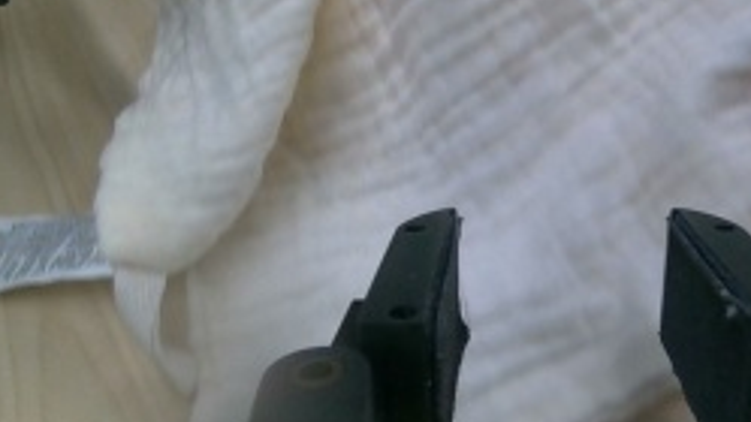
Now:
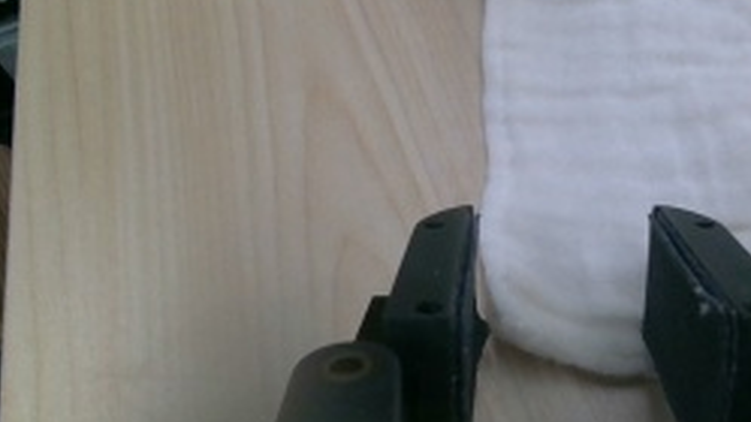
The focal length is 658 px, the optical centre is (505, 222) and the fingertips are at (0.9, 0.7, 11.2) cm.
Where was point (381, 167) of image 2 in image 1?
[102, 368]
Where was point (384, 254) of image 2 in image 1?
out of view
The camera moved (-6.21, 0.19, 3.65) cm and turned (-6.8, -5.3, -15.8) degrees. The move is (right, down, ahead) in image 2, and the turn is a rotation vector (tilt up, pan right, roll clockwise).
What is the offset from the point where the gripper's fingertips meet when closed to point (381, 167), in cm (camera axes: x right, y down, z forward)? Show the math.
In image 1: (102, 368)
Lens distortion: small
Without the rotation = (102, 368) rotated by (6.8, 5.3, 15.8) degrees = (172, 184)
Parallax in x = 172 - 381 = -209 px
Pixels from centre = 172 - 505 = -333 px
Depth = (focal length * move right - pixels from centre * move ahead) / parallax = (658 * (-6.21) - (-333) * 3.65) / (-209) = (-4086.18 - (-1215.45)) / (-209) = -2870.73 / (-209) = 13.7 cm
Right of the camera = (x - centre x) * depth / focal length = (381 - 505) * 13.7 / 658 = -2.6 cm
Down from the camera = (y - centre y) * depth / focal length = (167 - 222) * 13.7 / 658 = -1.1 cm
From the fingertips = (right, down, depth) - fingertips = (-2.6, -1.1, 13.7) - (0.9, 0.7, 11.2) = (-3.5, -1.8, 2.5) cm
Between the fingers? no
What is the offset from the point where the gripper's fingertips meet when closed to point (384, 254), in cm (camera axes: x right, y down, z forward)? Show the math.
In image 1: out of view, so can't triangulate
Estimated depth ≈ 12.5 cm
Right of the camera = (x - centre x) * depth / focal length = (384 - 505) * 12.5 / 658 = -2.3 cm
Down from the camera = (y - centre y) * depth / focal length = (254 - 222) * 12.5 / 658 = 0.6 cm
From the fingertips = (right, down, depth) - fingertips = (-2.3, 0.6, 12.5) - (0.9, 0.7, 11.2) = (-3.2, -0.1, 1.3) cm
Between the fingers? maybe
